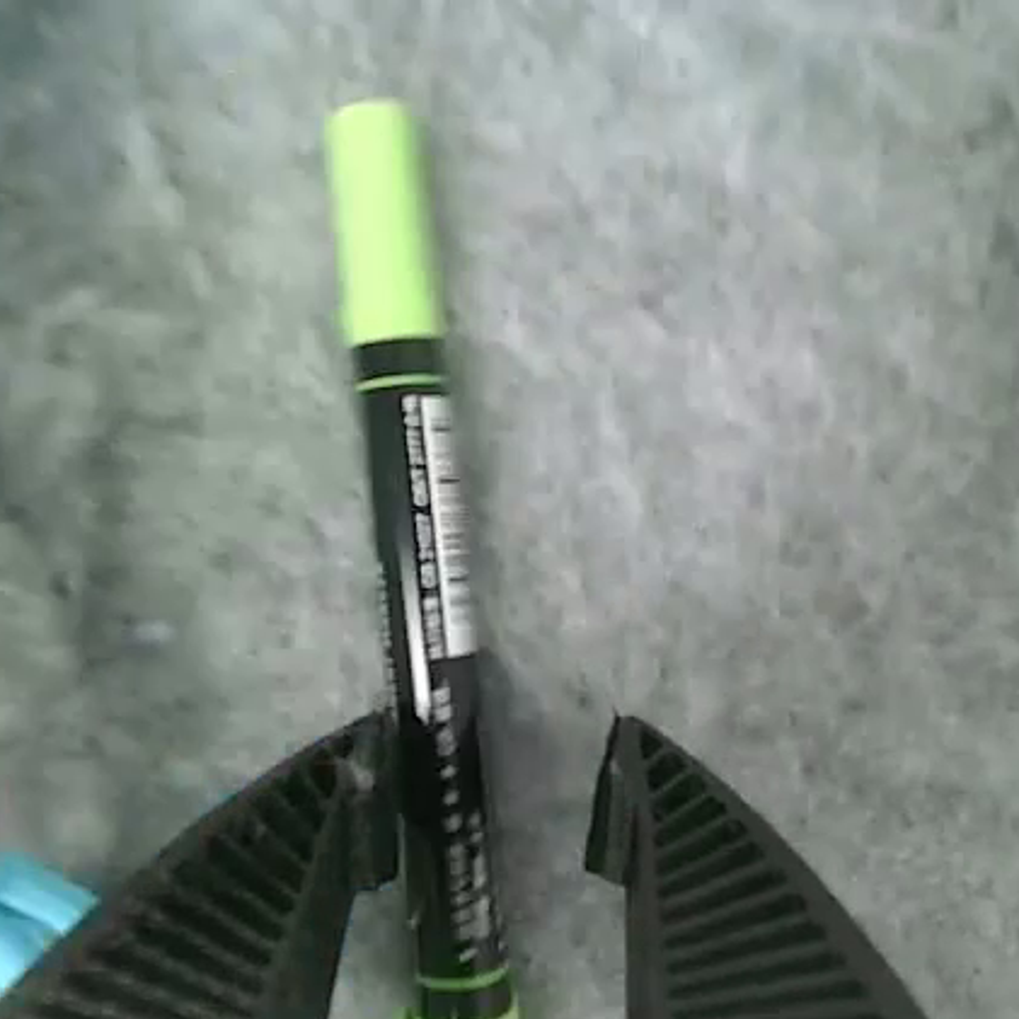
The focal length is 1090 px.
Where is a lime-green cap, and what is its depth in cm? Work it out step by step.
Location: (386, 255)
Endpoints: (370, 103), (393, 337)
Apparent span = sqrt((393 - 370)^2 + (337 - 103)^2) = 235 px
True span: about 2.7 cm
Distance from the camera = focal length * true span / apparent span = 1090 * 2.7 / 235 = 12.5 cm
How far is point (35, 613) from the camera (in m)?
0.130
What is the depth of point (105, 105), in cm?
13.1
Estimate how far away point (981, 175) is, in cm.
14.0
